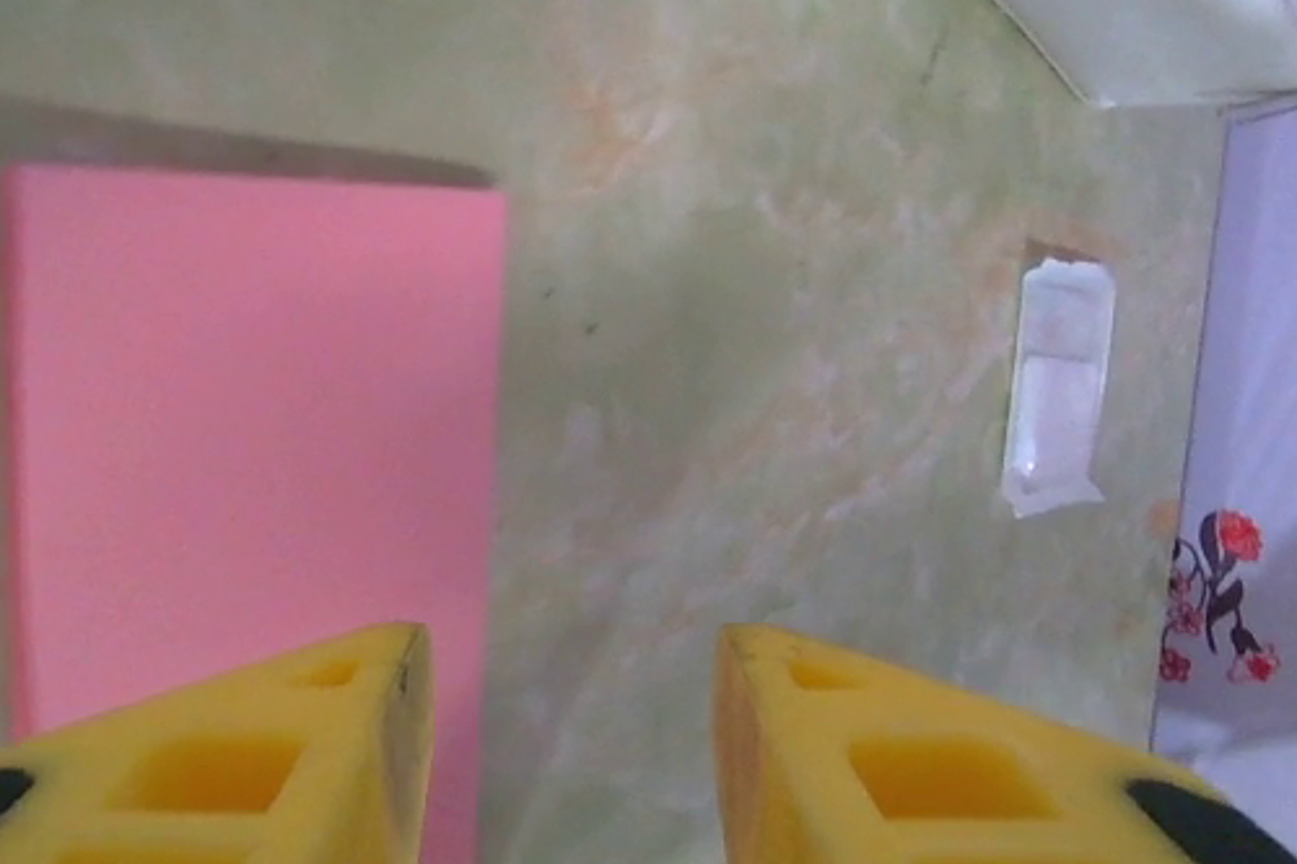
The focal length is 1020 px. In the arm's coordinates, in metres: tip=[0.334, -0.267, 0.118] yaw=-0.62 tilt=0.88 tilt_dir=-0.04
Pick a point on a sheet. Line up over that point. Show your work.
Sheet: at (250, 421)
Spot straight below the gripper: (129, 429)
Error right in the image ≈ 0.022 m
Error up in the image ≈ -0.002 m
Image right, in the arm's axes = (cos(yaw), sin(yaw)) = (cos(-0.62), sin(-0.62)) = (0.814, -0.581)
Image up, in the arm's axes = (-sin(yaw), cos(yaw)) = (0.581, 0.814)
Move = error right × image right + error up × image up = 0.022 × (0.814, -0.581) + (-0.002) × (0.581, 0.814) = (0.017, -0.014) m
Target = tip + move = (0.334, -0.267) + (0.017, -0.014) = (0.351, -0.281) m
Distance to move = √(0.017² + (-0.014)²) = 0.022 m
Lined up to begin with (within 0.02 m)? 0.022 ≥ 0.02, so no
